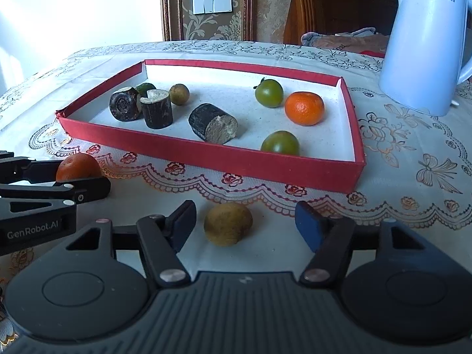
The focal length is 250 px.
Between the brownish round fruit and the tangerine, the greater distance from the camera belongs to the tangerine.
The breadth of the brownish round fruit is about 3.1 centimeters.
From where the picture was taken, the white kettle is about 27.7 centimeters away.
